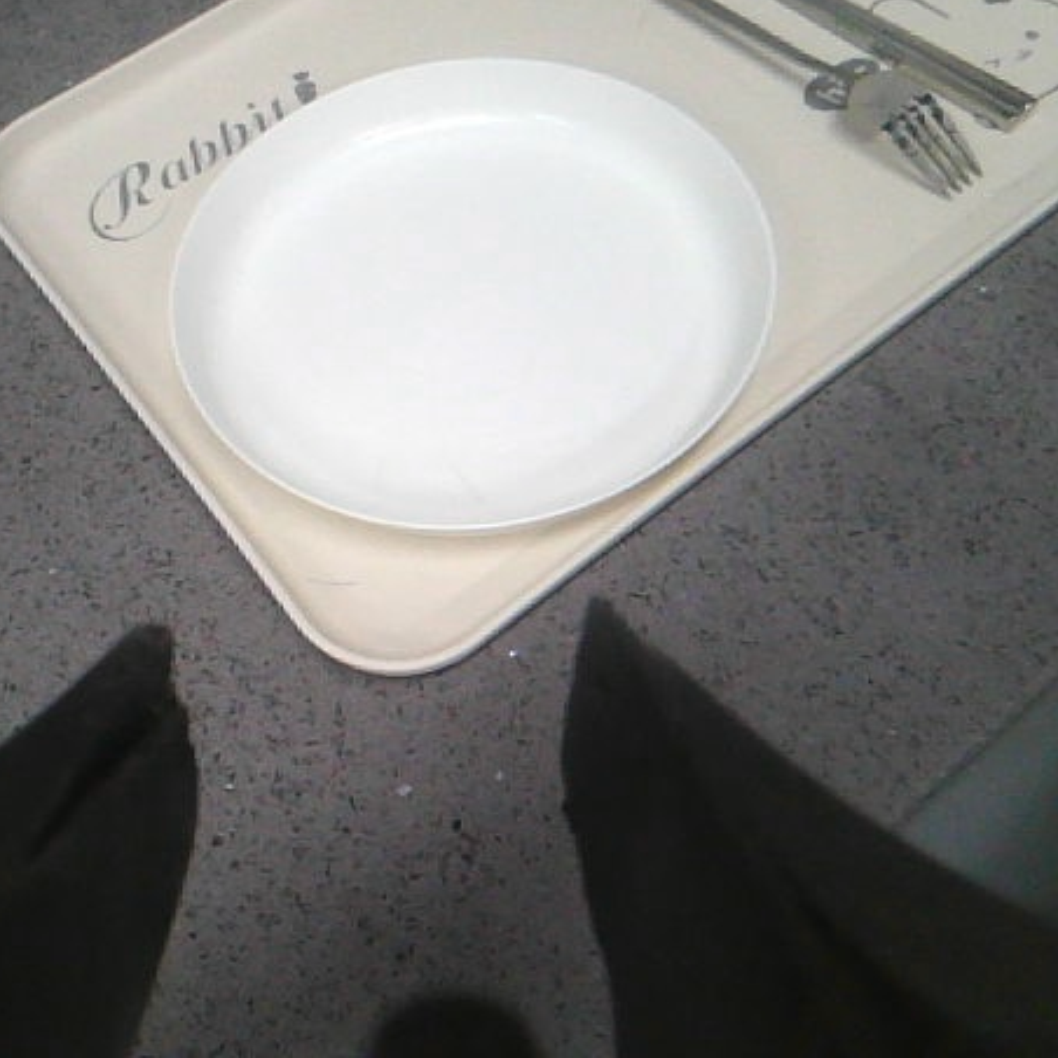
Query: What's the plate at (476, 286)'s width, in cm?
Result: around 18.1 cm
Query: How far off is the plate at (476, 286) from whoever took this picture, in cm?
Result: around 36.5 cm
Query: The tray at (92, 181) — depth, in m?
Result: around 0.416 m
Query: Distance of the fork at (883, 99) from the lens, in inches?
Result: around 14.8 in
